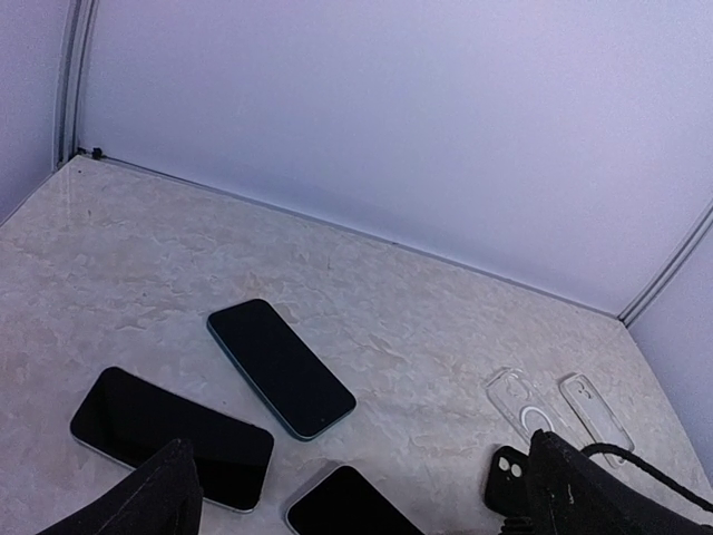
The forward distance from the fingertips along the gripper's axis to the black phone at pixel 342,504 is 9.0 cm.
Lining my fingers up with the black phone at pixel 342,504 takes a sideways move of 1.2 cm to the left.
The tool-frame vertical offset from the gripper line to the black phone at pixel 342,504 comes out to 18.1 cm down.
